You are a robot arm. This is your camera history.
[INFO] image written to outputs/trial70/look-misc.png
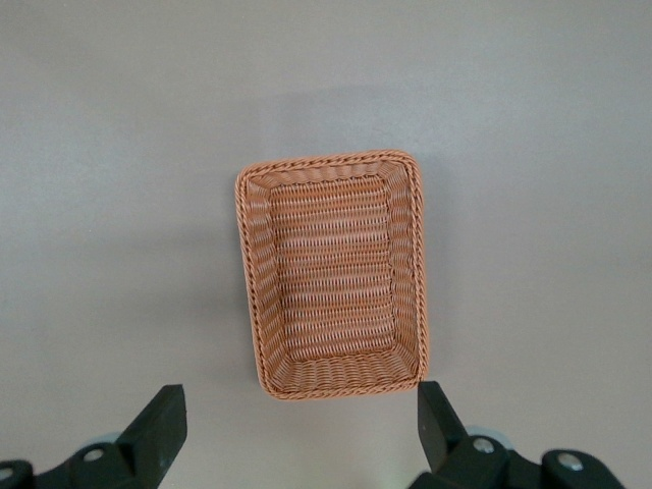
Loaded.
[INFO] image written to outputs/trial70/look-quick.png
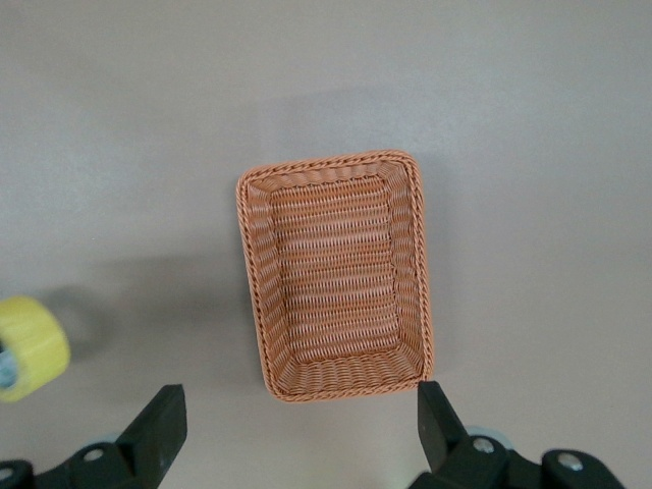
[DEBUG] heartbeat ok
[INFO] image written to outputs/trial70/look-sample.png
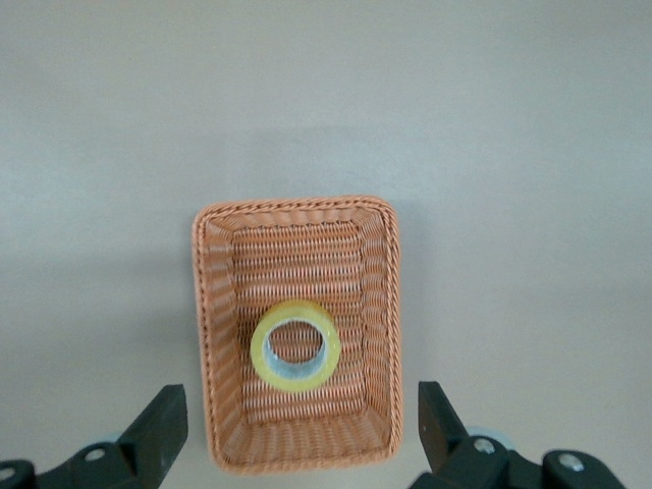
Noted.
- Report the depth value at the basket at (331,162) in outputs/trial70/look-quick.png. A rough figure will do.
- ~52 centimetres.
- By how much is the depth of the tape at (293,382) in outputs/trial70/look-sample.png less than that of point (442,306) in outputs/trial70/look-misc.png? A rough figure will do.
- 10 centimetres.
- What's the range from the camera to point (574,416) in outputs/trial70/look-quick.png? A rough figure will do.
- ~64 centimetres.
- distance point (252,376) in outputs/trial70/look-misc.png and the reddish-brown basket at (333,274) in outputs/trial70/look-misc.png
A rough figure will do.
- ~21 centimetres.
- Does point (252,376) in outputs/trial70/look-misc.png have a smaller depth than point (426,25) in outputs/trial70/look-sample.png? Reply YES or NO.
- NO.
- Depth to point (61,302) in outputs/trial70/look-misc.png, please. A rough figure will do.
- ~61 centimetres.
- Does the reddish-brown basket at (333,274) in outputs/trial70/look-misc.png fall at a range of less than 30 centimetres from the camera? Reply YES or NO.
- NO.
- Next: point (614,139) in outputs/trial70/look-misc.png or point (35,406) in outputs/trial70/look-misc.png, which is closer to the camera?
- Point (614,139) in outputs/trial70/look-misc.png.
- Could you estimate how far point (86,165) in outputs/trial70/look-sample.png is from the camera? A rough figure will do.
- ~51 centimetres.
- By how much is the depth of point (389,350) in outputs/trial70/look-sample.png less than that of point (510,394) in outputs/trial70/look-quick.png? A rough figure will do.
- 14 centimetres.
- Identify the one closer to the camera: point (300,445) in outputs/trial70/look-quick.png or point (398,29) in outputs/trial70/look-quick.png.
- Point (398,29) in outputs/trial70/look-quick.png.
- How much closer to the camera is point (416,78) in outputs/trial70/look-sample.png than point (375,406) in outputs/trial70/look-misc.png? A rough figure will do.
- 12 centimetres.
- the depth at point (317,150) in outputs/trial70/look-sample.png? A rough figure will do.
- ~52 centimetres.
